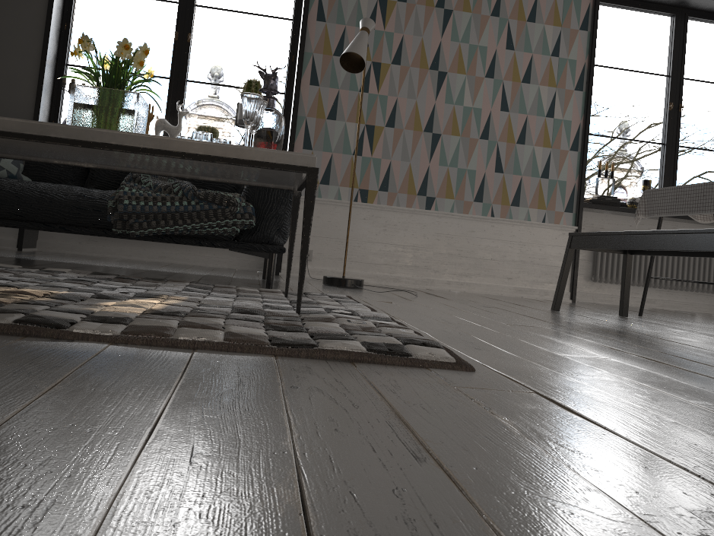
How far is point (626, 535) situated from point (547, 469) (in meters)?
0.17

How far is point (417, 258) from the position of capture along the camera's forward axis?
513cm

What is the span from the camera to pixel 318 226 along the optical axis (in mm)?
4998

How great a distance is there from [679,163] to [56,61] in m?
40.5

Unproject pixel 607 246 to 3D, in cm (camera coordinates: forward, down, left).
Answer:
(345, -11, -129)

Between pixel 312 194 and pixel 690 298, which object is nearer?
pixel 312 194

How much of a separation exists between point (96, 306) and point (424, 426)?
111 centimetres

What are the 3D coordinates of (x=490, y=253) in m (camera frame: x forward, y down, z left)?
(5.21, -0.11, -1.03)

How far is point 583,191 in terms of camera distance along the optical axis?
17.3 ft

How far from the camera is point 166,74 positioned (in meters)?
34.4

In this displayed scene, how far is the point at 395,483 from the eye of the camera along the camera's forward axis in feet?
2.23

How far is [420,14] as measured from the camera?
5.06 metres

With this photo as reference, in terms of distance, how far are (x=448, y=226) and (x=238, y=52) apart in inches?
1282

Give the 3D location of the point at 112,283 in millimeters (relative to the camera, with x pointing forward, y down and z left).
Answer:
(2545, 56, 919)

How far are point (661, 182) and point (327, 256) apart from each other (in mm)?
2937

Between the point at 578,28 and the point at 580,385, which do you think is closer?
the point at 580,385

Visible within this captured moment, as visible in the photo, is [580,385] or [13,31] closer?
[580,385]

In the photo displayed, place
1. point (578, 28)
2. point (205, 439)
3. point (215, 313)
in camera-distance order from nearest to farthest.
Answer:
point (205, 439) < point (215, 313) < point (578, 28)

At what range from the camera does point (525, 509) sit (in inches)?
25.4

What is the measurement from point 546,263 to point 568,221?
0.38 meters

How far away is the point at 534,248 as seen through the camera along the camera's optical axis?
5.27 m

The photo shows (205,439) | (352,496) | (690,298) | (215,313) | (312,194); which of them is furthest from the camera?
(690,298)

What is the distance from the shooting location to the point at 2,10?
4598 mm
